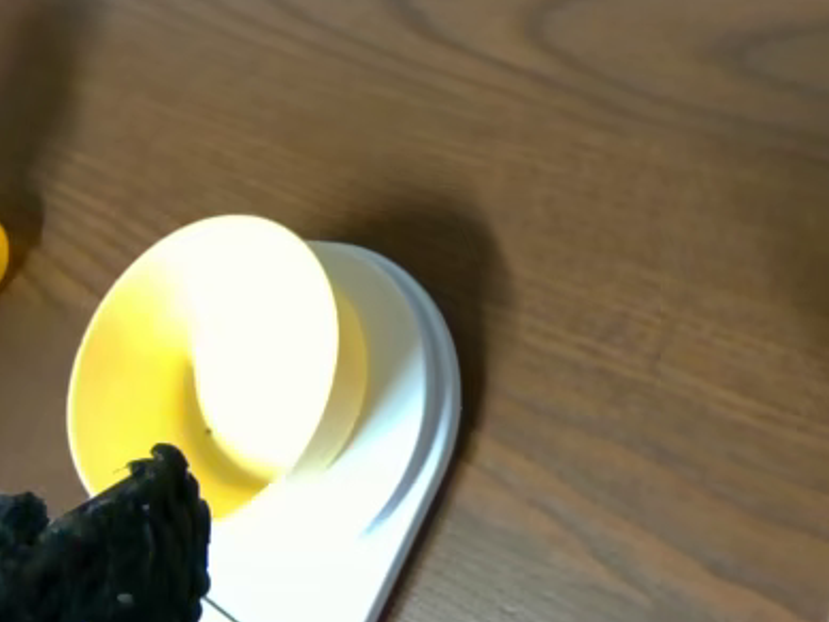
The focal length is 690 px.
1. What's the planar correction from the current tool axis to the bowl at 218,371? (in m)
Left by 0.131 m, down by 0.101 m.
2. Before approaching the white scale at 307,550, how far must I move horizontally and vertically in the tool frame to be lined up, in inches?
Left by 3.3 in, down by 5.9 in.
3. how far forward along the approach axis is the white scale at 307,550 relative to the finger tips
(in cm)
About 12.5 cm.
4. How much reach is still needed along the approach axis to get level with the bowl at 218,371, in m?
About 0.177 m.
